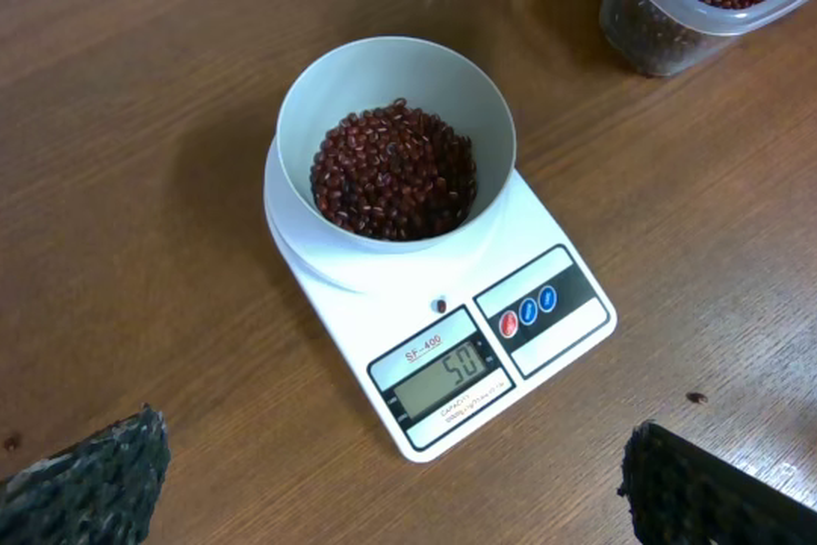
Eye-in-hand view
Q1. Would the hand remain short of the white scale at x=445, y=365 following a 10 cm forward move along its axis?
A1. yes

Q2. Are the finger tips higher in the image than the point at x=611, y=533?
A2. yes

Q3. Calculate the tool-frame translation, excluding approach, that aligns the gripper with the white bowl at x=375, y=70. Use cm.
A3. left: 1.6 cm and up: 5.3 cm

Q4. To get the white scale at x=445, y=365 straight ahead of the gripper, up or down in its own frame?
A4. down

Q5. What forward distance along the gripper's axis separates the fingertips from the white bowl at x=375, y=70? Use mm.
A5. roughly 226 mm

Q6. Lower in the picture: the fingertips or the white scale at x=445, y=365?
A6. the fingertips

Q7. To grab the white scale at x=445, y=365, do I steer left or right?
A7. right

